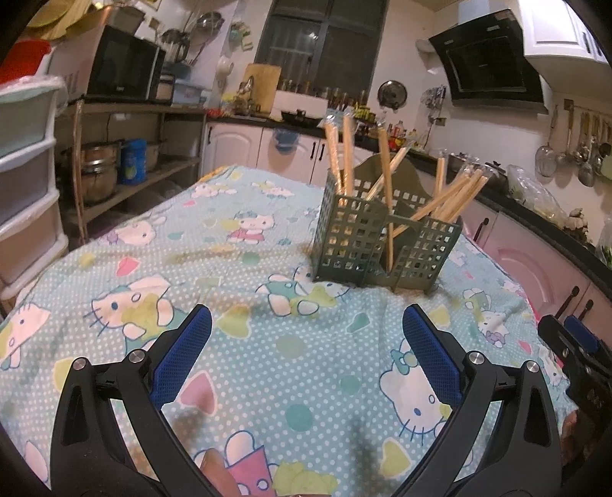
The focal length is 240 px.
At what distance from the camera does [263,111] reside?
185.3cm

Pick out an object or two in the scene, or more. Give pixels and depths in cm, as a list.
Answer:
- Hello Kitty tablecloth [249, 344]: 17.5 cm
- dark green lattice utensil holder [383, 245]: 26.4 cm

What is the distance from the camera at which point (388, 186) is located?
234 mm

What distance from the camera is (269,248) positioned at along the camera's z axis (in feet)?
1.029

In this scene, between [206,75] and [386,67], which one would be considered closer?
[206,75]

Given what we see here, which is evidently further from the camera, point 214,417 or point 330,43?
point 330,43

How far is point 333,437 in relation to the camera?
11.6cm

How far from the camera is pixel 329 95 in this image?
1.891 m

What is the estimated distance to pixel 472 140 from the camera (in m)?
1.214

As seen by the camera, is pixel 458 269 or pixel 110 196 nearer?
pixel 458 269

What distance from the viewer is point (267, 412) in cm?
12.6

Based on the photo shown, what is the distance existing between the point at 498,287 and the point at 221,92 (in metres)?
2.310

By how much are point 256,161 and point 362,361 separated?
161.3 cm

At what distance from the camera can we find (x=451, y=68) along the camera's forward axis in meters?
1.093

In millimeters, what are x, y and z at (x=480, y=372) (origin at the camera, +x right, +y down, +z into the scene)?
(58, 43, 53)

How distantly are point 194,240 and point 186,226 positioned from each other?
0.044 meters

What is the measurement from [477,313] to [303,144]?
1535 millimetres

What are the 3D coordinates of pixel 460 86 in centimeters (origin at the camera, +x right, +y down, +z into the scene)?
(110.6, -112.1, 112.8)
